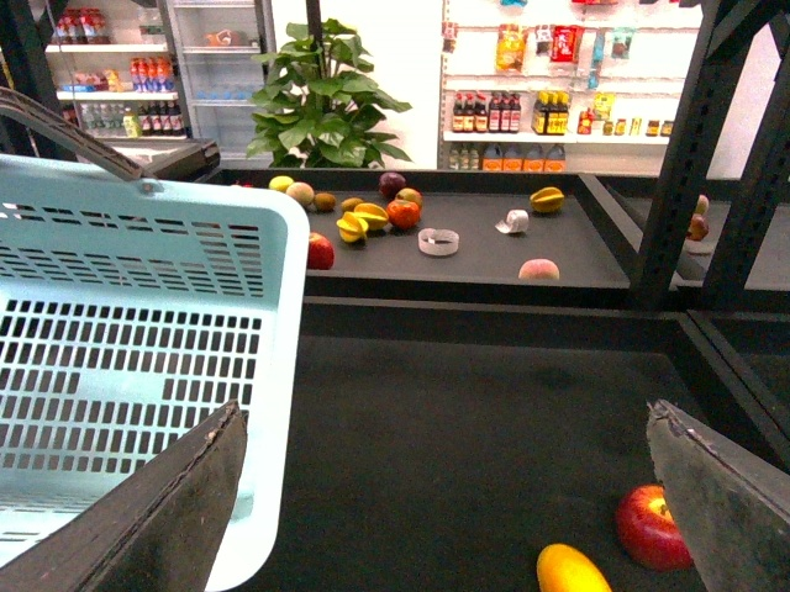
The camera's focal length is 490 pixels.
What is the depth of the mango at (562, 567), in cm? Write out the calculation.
Physical span ≈ 5.7 cm
Edge pixels: (536, 567), (596, 567)
Apparent span = 596 − 536 = 60 px
Depth = focal length × physical span / apparent span = 490 × 5.7 / 60 = 46.5 cm
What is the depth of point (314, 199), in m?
1.43
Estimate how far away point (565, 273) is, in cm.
106.3
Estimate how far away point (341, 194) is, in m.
1.57
